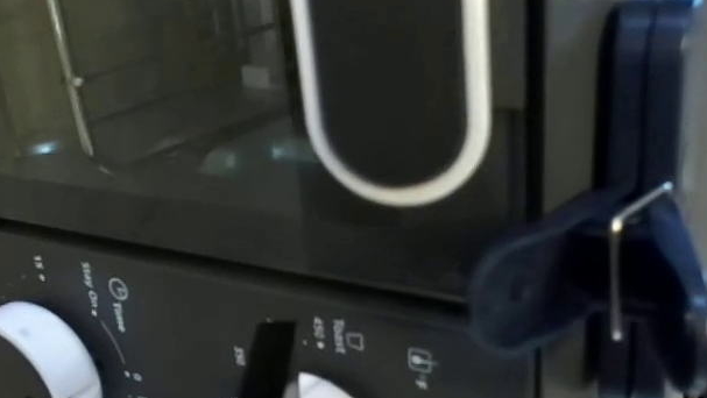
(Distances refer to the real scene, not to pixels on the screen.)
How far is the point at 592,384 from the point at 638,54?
0.238 feet

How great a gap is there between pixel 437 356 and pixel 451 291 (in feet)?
0.04

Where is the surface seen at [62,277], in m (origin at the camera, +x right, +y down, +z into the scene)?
(-0.074, 0.020, 0.218)

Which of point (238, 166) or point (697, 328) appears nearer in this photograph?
point (697, 328)

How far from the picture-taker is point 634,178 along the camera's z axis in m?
0.15

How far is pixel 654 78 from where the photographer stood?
0.15 metres

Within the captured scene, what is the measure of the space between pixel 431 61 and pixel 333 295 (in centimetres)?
8.2

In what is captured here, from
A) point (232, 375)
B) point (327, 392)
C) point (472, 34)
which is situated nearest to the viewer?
point (472, 34)

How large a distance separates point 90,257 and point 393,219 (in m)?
0.09

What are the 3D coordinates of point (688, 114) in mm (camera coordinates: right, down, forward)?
(60, -15, 153)

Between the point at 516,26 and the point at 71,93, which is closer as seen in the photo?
the point at 516,26

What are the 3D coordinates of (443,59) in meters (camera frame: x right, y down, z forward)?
(0.011, -0.017, 0.104)

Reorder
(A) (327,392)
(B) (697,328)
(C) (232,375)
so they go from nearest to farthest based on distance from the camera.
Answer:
(B) (697,328) → (A) (327,392) → (C) (232,375)

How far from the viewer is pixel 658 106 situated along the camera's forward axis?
0.492 ft

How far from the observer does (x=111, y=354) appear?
220mm

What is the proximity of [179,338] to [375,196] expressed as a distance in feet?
0.34

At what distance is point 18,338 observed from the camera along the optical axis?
21.1cm

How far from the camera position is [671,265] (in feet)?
0.44

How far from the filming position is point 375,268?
0.17 meters

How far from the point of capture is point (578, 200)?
153 millimetres

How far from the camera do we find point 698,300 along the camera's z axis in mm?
127

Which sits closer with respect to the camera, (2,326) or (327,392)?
(327,392)

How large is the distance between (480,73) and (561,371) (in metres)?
0.08
